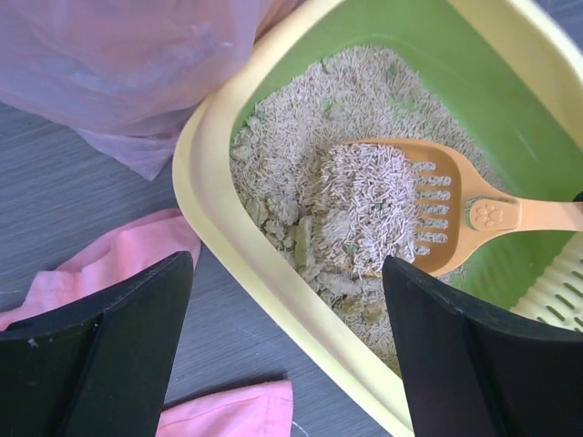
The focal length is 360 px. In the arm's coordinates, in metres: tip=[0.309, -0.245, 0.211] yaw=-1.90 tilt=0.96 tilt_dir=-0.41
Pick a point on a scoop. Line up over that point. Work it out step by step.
Scoop: at (495, 216)
Going straight down, the gripper lands at: (276, 257)
Offset right in the image ≈ 0.138 m
Offset up in the image ≈ 0.027 m
Image right, in the arm's axes = (cos(yaw), sin(yaw)) = (cos(-1.90), sin(-1.90)) = (-0.323, -0.946)
Image up, in the arm's axes = (-sin(yaw), cos(yaw)) = (0.946, -0.323)
Move = offset right * image right + offset up * image up = 0.138 * (-0.323, -0.946) + 0.027 * (0.946, -0.323) = (-0.019, -0.139) m
New position = tip + move = (0.309, -0.245) + (-0.019, -0.139) = (0.290, -0.384) m
Distance to move = sqrt((-0.019)^2 + (-0.139)^2) = 0.140 m
Lined up already (within 0.02 m)? 0.140 >= 0.02, so no
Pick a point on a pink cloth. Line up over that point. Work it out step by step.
Pink cloth: at (251, 411)
Going straight down, the gripper lands at: (276, 257)
Offset right in the image ≈ -0.009 m
Offset up in the image ≈ -0.146 m
Image right, in the arm's axes = (cos(yaw), sin(yaw)) = (cos(-1.90), sin(-1.90)) = (-0.323, -0.946)
Image up, in the arm's axes = (-sin(yaw), cos(yaw)) = (0.946, -0.323)
Move = offset right * image right + offset up * image up = -0.009 * (-0.323, -0.946) + (-0.146) * (0.946, -0.323) = (-0.135, 0.056) m
New position = tip + move = (0.309, -0.245) + (-0.135, 0.056) = (0.174, -0.189) m
Distance to move = sqrt((-0.135)^2 + 0.056^2) = 0.146 m
Lined up already (within 0.02 m)? 0.146 >= 0.02, so no
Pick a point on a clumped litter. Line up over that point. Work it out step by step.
Clumped litter: at (332, 213)
Going straight down, the gripper lands at: (276, 257)
Offset right in the image ≈ 0.052 m
Offset up in the image ≈ 0.034 m
Image right, in the arm's axes = (cos(yaw), sin(yaw)) = (cos(-1.90), sin(-1.90)) = (-0.323, -0.946)
Image up, in the arm's axes = (-sin(yaw), cos(yaw)) = (0.946, -0.323)
Move = offset right * image right + offset up * image up = 0.052 * (-0.323, -0.946) + 0.034 * (0.946, -0.323) = (0.015, -0.060) m
New position = tip + move = (0.309, -0.245) + (0.015, -0.060) = (0.324, -0.305) m
Distance to move = sqrt(0.015^2 + (-0.060)^2) = 0.062 m
Lined up already (within 0.02 m)? 0.062 >= 0.02, so no
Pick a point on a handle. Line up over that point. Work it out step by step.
Handle: at (519, 214)
Going straight down, the gripper lands at: (276, 257)
Offset right in the image ≈ 0.150 m
Offset up in the image ≈ 0.027 m
Image right, in the arm's axes = (cos(yaw), sin(yaw)) = (cos(-1.90), sin(-1.90)) = (-0.323, -0.946)
Image up, in the arm's axes = (-sin(yaw), cos(yaw)) = (0.946, -0.323)
Move = offset right * image right + offset up * image up = 0.150 * (-0.323, -0.946) + 0.027 * (0.946, -0.323) = (-0.023, -0.151) m
New position = tip + move = (0.309, -0.245) + (-0.023, -0.151) = (0.286, -0.396) m
Distance to move = sqrt((-0.023)^2 + (-0.151)^2) = 0.153 m
Lined up already (within 0.02 m)? 0.153 >= 0.02, so no
